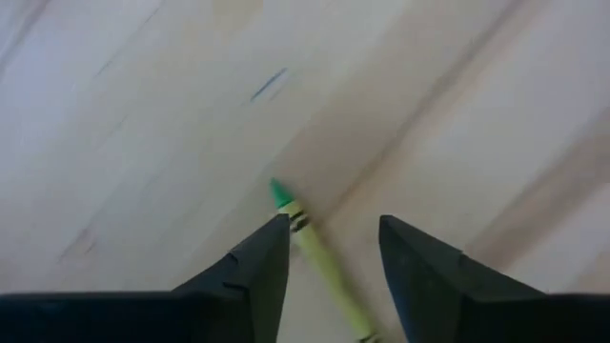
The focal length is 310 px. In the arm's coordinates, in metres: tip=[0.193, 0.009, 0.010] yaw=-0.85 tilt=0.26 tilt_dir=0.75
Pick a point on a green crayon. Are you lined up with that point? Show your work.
Green crayon: pixel (319, 262)
Where the gripper would land: (331, 213)
Offset right in the image ≈ -0.005 m
Offset up in the image ≈ -0.022 m
Image right, in the arm's axes = (cos(yaw), sin(yaw)) = (cos(-0.85), sin(-0.85)) = (0.660, -0.751)
Image up, in the arm's axes = (-sin(yaw), cos(yaw)) = (0.751, 0.660)
Move = offset right × image right + offset up × image up = -0.005 × (0.660, -0.751) + (-0.022) × (0.751, 0.660) = (-0.020, -0.011) m
New position = tip + move = (0.193, 0.009) + (-0.020, -0.011) = (0.173, -0.002) m
Length of the move = √((-0.020)² + (-0.011)²) = 0.023 m
Lined up (within 0.02 m)? 0.023 ≥ 0.02, so no
